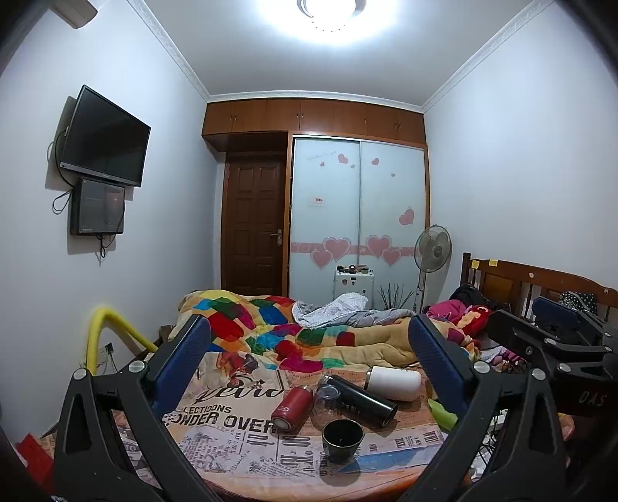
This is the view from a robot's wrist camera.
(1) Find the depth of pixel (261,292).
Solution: about 2964 mm
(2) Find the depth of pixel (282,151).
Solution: about 2801 mm
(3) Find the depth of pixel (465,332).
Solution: about 954 mm
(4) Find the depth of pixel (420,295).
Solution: about 2056 mm
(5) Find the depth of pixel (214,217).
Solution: about 2875 mm
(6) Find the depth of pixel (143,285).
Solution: about 1393 mm
